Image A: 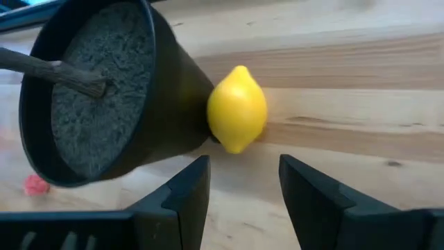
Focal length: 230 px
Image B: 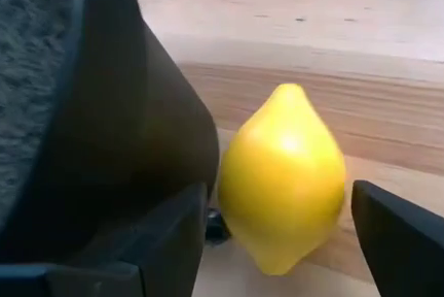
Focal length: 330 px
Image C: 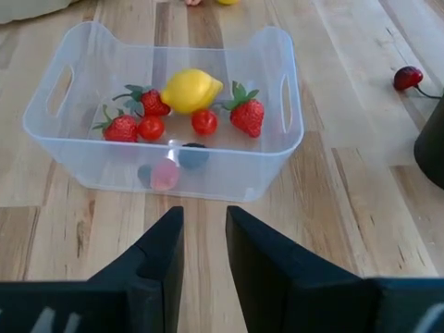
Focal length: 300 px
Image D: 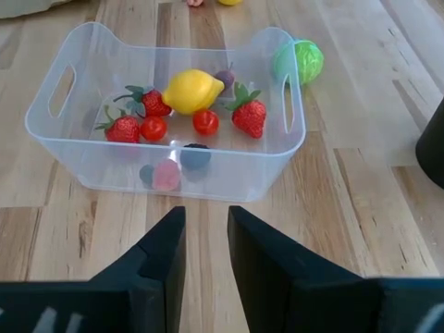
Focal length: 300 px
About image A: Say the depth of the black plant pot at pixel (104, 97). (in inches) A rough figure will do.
about 6 in
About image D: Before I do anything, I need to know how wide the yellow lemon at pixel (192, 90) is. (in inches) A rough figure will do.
about 2 in
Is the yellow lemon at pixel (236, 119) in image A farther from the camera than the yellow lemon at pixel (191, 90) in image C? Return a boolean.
false
